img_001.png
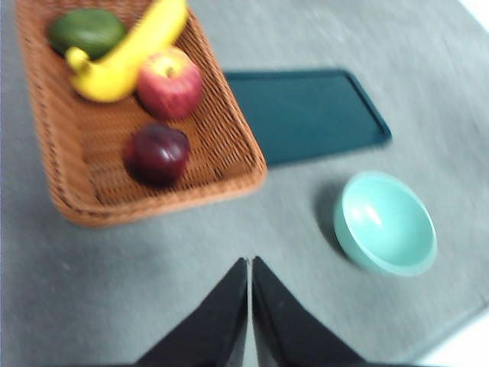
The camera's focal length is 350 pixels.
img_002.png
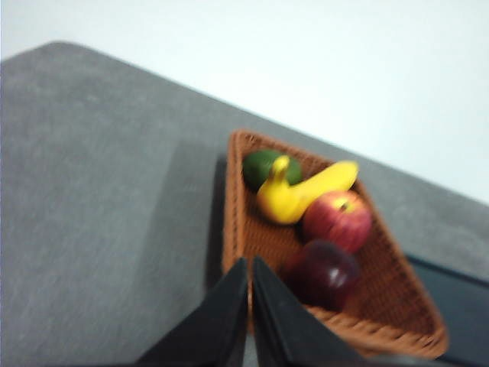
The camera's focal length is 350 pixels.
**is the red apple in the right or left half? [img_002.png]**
right

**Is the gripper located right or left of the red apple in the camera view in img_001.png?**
right

